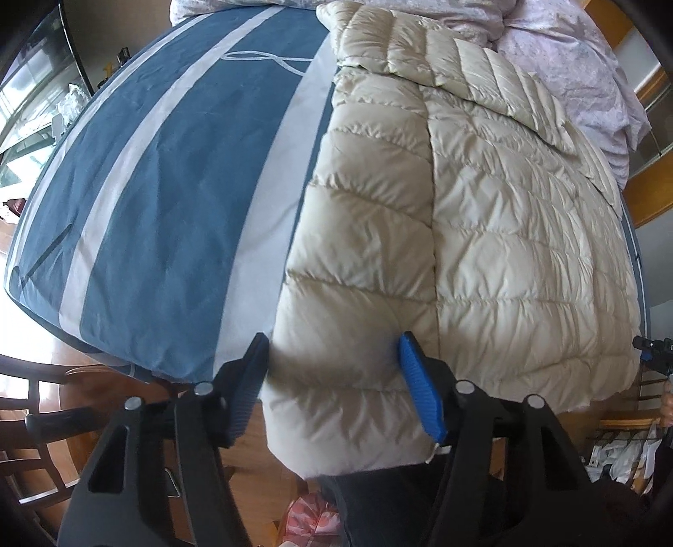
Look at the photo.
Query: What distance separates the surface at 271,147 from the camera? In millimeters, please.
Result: 160
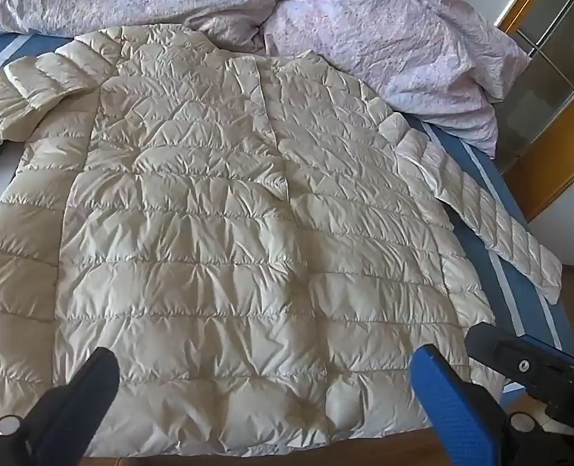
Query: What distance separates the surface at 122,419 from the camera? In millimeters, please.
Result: 178
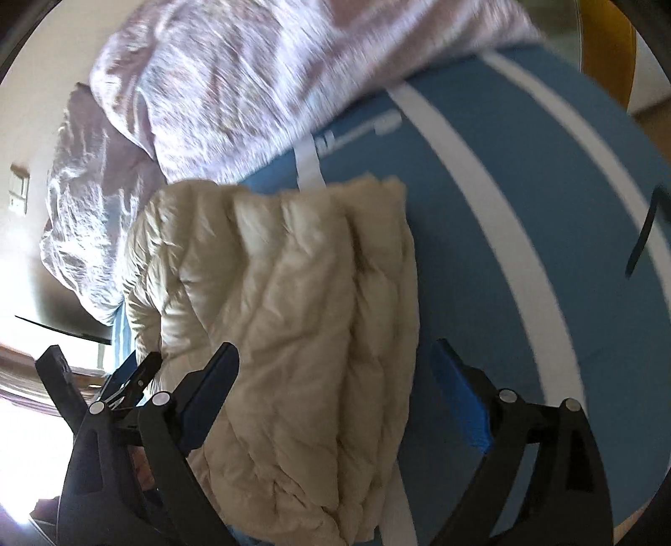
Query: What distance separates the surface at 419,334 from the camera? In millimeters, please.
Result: 163
